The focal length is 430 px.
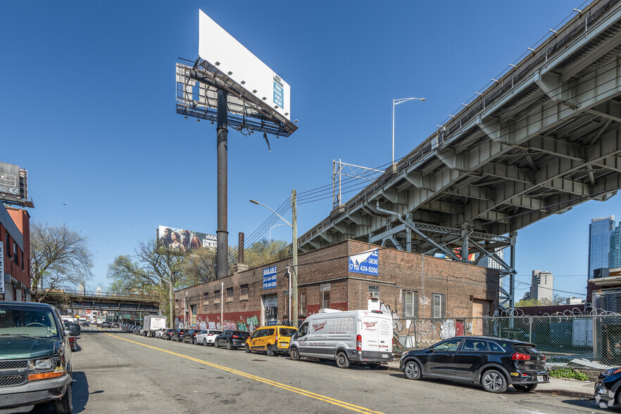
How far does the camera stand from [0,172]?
56938 mm

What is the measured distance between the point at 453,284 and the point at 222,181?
3020cm

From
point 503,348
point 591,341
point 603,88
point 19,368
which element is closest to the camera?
point 19,368

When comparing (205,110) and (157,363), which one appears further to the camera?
(205,110)

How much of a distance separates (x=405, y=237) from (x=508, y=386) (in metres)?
28.9

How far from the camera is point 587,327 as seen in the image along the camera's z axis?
81.4 ft

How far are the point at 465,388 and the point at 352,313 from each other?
19.2 feet

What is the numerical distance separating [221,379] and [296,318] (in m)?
12.1

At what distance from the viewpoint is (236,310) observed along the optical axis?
39.6 meters

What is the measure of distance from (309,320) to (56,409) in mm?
13000

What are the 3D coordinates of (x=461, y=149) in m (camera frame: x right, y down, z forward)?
(9.21, -3.50, 25.97)

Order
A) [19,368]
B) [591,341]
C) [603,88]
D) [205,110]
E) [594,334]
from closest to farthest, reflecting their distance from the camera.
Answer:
[19,368] < [594,334] < [603,88] < [591,341] < [205,110]

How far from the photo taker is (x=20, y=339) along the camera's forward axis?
6980mm

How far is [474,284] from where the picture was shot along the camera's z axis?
102ft

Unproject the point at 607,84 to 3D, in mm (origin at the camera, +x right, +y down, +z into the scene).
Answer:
(12111, -5002, 17328)

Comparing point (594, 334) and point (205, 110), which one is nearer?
point (594, 334)

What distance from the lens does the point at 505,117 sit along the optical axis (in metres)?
22.3

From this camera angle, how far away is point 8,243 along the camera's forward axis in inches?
1100

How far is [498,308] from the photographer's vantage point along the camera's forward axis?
32.6m

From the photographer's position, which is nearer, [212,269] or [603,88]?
[603,88]

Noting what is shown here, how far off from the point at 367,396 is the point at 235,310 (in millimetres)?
31749

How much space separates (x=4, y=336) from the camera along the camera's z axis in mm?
7109

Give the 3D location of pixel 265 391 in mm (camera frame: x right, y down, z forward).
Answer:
(-1046, 4258, 9805)
